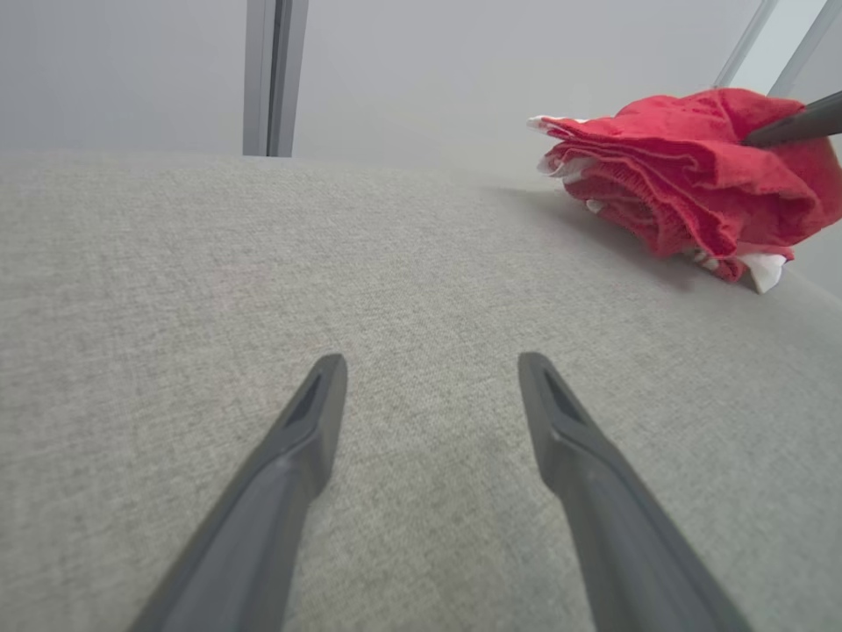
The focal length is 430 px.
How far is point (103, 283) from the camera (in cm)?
12.6
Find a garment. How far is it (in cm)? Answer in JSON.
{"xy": [688, 175], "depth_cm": 25.3}
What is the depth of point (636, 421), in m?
0.15
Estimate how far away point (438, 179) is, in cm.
29.5
